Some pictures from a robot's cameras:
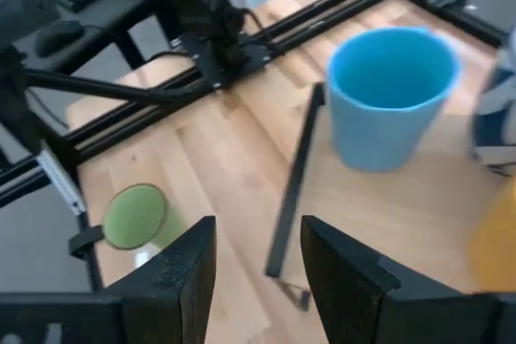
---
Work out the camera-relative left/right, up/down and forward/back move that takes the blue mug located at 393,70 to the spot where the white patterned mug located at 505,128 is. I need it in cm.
right: 5.8, down: 5.7 and back: 4.5
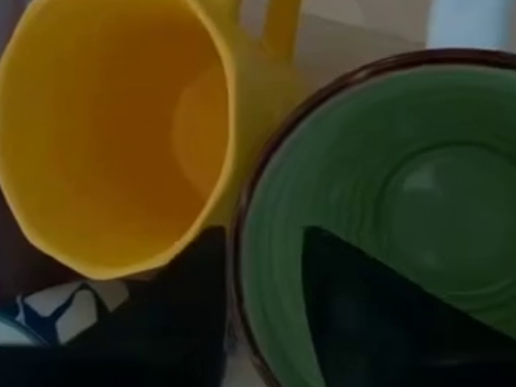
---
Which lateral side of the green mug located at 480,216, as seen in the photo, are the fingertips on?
left
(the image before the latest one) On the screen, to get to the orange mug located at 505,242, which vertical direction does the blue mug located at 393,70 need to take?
down
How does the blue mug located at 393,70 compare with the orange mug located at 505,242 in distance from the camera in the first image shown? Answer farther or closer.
farther
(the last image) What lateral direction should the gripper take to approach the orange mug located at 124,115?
left
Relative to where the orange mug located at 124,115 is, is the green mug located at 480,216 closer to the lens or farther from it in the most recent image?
closer
